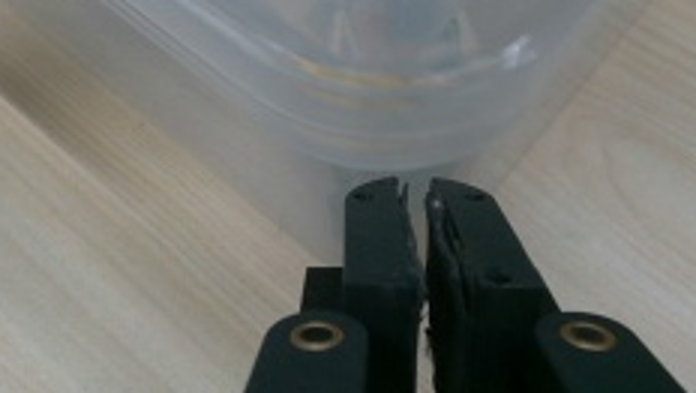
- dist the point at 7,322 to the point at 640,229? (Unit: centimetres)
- around 20.0 cm
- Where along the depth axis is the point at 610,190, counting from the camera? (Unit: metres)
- around 0.213 m
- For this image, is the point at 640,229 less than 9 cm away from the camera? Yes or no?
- no
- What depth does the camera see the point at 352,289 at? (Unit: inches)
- around 3.2 in
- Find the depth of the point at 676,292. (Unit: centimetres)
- around 19.9 cm
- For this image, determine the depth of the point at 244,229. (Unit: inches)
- around 8.3 in
